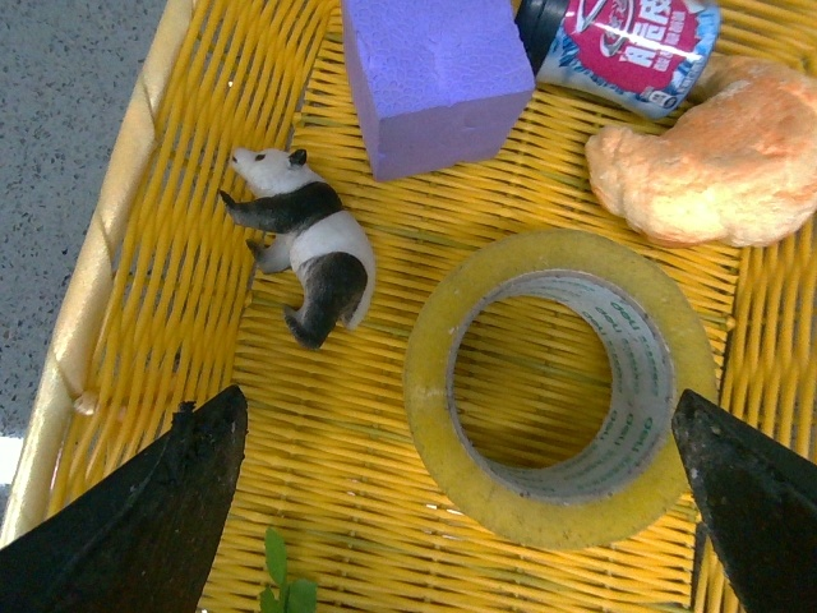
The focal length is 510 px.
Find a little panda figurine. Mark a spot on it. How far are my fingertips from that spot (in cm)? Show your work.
Where the fingertips would meet: at (459, 406), depth ≈ 10.2 cm
Little panda figurine: at (313, 244), depth ≈ 19.2 cm
Forward = object depth − fingertip depth = 19.2 − 10.2 = 9.0 cm
Right of the fingertips ≈ -4.6 cm
Down from the fingertips ≈ -4.5 cm
Straight-line distance = √(forward² + right² + down²) = √(9.0² + (-4.6)² + (-4.5)²) = 11.1 cm
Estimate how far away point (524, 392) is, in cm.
22.3
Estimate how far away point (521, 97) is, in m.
0.18
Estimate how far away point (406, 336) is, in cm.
22.3
